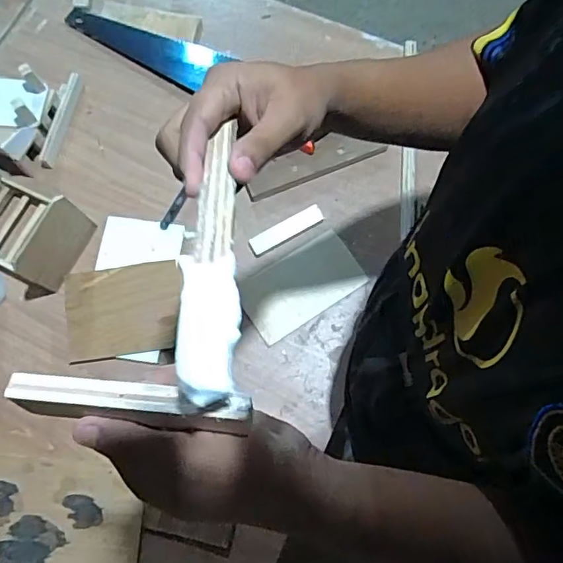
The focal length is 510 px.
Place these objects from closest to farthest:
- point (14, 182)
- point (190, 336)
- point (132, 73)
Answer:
1. point (190, 336)
2. point (14, 182)
3. point (132, 73)

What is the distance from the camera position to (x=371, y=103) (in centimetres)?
38.6

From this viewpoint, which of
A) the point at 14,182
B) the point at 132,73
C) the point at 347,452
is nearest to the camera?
the point at 347,452

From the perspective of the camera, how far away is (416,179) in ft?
2.54

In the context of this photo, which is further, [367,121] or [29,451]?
[29,451]

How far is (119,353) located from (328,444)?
0.32 meters

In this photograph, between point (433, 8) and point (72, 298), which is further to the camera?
point (433, 8)

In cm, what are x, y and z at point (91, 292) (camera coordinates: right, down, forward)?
(-28.0, 1.6, 75.5)

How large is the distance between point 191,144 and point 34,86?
0.64m

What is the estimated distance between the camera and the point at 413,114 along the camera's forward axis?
40.6 centimetres

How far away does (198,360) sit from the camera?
22.1cm

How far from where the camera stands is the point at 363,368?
54.1 cm

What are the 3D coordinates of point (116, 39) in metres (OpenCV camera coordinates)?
(-0.285, -0.417, 0.885)

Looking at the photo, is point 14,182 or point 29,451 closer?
point 29,451

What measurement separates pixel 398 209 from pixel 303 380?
0.983 ft

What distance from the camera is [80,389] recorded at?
24.1cm

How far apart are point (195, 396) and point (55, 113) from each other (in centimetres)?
76.5

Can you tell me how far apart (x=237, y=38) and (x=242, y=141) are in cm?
67.1

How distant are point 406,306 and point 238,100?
22.6cm

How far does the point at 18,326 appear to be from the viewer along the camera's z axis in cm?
76.0

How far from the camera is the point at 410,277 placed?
1.415ft

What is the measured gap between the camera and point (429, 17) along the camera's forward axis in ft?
5.91

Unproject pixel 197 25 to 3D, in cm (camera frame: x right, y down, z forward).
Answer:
(-14.5, -44.2, 88.4)
